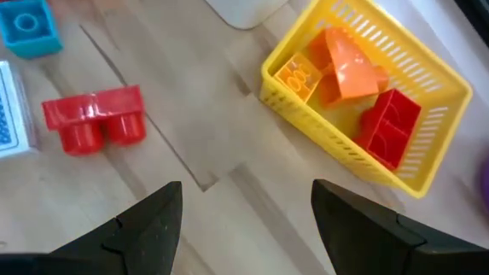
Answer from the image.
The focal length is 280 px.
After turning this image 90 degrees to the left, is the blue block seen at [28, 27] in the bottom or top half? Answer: Bottom
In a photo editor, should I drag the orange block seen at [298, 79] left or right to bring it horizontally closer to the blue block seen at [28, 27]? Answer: Left
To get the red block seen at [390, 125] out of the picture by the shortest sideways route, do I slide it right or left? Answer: Right
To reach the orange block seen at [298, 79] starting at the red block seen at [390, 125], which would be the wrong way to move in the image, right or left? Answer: Right
